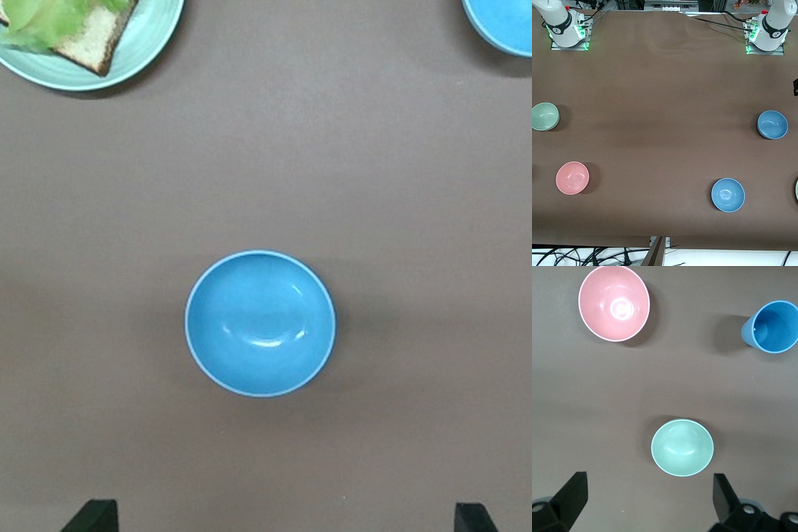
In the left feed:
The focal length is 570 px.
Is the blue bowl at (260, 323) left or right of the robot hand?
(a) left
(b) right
a
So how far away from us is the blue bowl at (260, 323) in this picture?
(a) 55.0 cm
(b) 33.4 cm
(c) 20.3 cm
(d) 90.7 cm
a
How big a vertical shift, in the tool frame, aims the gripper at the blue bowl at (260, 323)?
up by 0.5 cm
